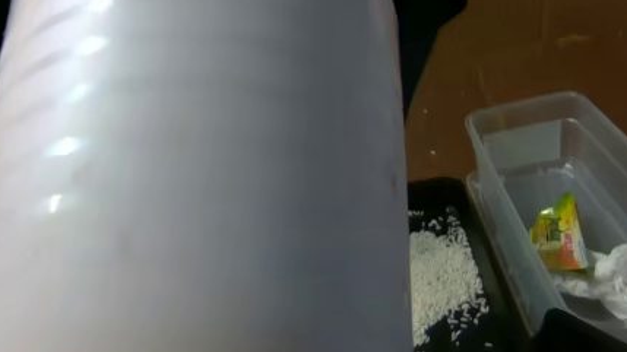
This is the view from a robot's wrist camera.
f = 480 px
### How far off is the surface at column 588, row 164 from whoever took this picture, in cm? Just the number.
56.8

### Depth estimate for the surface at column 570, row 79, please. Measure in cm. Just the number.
78.8

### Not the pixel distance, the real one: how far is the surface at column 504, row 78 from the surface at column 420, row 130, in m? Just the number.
0.206

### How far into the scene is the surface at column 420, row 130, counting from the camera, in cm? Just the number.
76.9

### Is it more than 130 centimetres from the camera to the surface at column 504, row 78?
no

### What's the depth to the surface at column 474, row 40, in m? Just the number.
0.910

